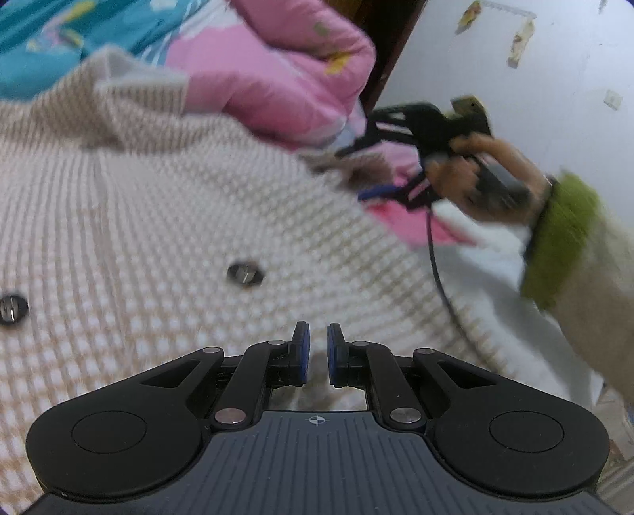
Prompt: Find the real distance, not the image one, between point column 76, row 307 and the checked coat at column 167, row 238. (Unit: millimetres)
Response: about 89 millimetres

Prompt: Check if the checked coat at column 167, row 238 is closer to camera than point column 274, row 216.
Response: yes

Prompt: Okay, point column 76, row 307 versus point column 75, row 227: which one's closer to the camera?
Response: point column 76, row 307

Prompt: Distance of point column 247, row 240 from the lens (millimetres)?
Response: about 231 millimetres

Prompt: what's the real distance point column 87, row 115 to point column 247, row 240
(Unit: millimetres)
Response: about 266 millimetres

Prompt: Next, the distance between point column 274, row 216 and point column 375, row 34. (Unit: millimetres)
Response: about 2348 millimetres

Prompt: Is point column 375, row 34 farther from the camera than point column 87, row 115?
Response: yes

